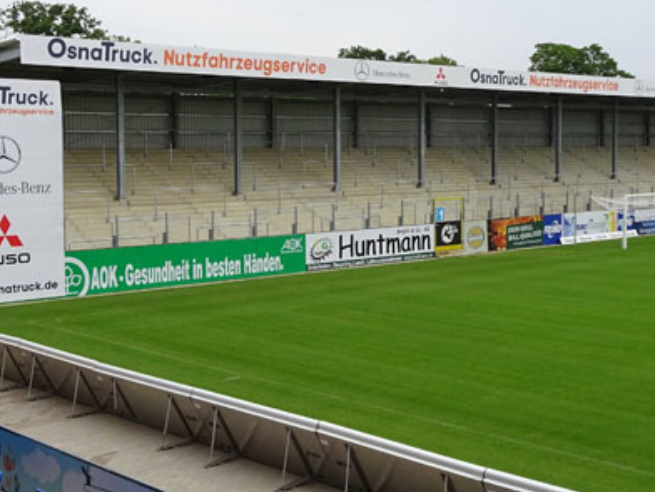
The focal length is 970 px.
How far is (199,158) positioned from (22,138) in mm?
21653

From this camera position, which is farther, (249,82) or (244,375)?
(249,82)

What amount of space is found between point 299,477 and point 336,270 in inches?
781

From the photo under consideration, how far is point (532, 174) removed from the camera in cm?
5246

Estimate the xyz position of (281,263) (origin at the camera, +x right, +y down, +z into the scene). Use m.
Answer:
(-1.46, 0.54, 30.75)

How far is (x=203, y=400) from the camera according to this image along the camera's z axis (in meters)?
12.8

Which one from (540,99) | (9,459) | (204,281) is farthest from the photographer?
(540,99)

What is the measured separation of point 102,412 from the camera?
1503 cm

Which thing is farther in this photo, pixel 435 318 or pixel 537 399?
pixel 435 318

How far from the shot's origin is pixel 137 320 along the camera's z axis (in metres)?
22.7

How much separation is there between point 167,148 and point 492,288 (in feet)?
63.7

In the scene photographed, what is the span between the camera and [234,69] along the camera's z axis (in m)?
35.5

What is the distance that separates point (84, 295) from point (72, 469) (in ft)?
56.4

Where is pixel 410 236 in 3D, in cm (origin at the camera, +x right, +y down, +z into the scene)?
(293, -34, 3428)

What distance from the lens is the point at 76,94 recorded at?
130ft

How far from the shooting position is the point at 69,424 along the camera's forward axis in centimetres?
1447

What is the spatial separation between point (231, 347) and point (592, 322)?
8.10 metres

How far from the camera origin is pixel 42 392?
1622 cm

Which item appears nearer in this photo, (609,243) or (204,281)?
(204,281)

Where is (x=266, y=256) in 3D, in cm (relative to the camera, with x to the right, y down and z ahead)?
(-191, 33, 3035)

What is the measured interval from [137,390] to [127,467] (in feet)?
6.13

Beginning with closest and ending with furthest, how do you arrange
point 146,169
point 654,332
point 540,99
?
point 654,332
point 146,169
point 540,99

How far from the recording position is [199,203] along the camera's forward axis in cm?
3777
